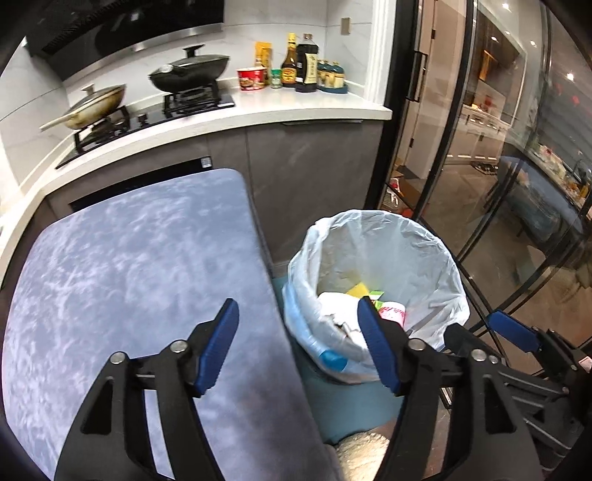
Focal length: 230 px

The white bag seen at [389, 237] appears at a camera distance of 38.0 cm.
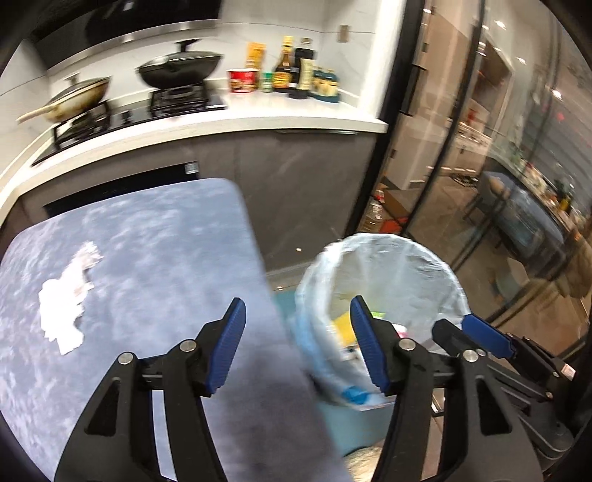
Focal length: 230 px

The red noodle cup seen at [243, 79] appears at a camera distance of 73.5 cm.
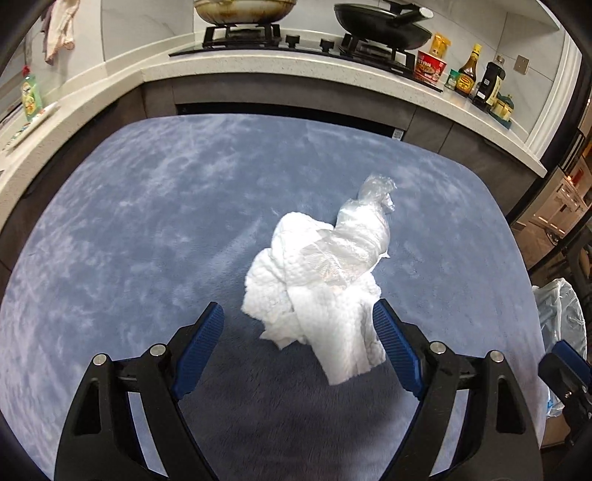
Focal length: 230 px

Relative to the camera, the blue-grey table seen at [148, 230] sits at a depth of 16.6 cm.
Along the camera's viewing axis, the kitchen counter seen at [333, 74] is 37.3 cm out.
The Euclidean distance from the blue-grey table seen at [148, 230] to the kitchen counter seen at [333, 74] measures 44.0 cm.
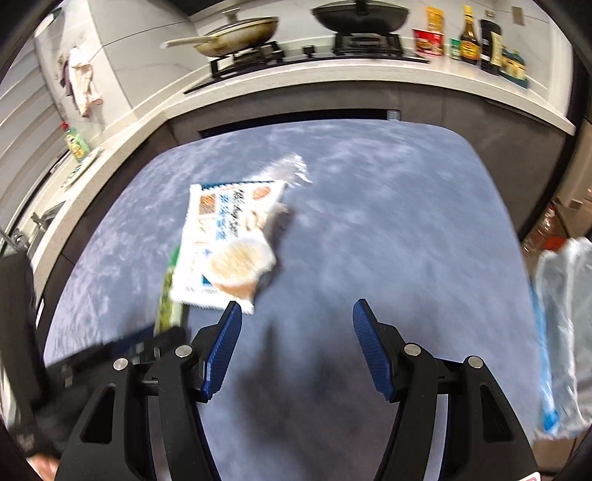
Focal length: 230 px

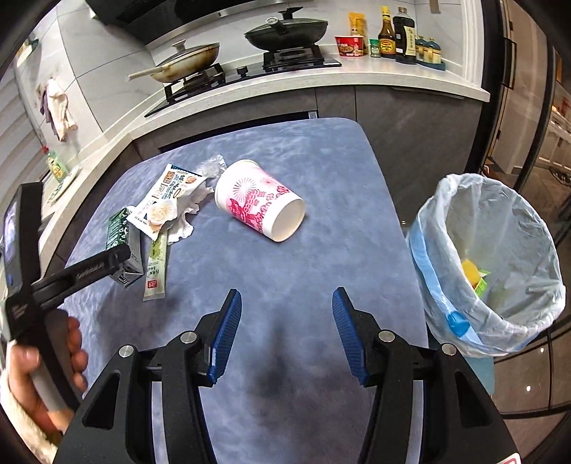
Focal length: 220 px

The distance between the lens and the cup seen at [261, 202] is 20.8 cm.
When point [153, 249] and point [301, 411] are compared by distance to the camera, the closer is point [301, 411].
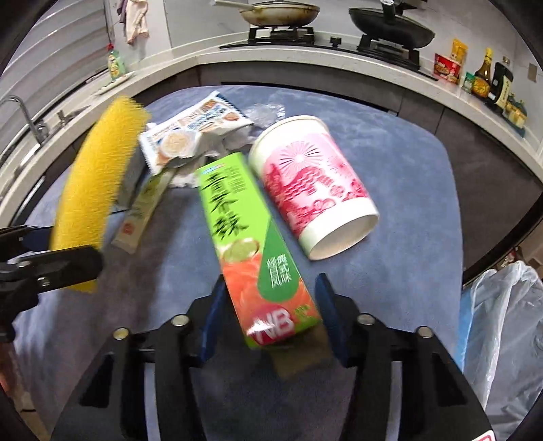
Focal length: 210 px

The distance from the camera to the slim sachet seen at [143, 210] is 17.0 cm.
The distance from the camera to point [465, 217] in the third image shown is 21.8 cm.
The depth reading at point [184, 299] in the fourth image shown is 17.5 cm.
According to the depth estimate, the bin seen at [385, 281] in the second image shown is 39.9 cm from the camera.
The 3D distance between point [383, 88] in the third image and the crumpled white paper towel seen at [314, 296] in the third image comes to 47.0 cm.
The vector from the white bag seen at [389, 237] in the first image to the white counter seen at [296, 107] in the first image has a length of 48.4 cm.
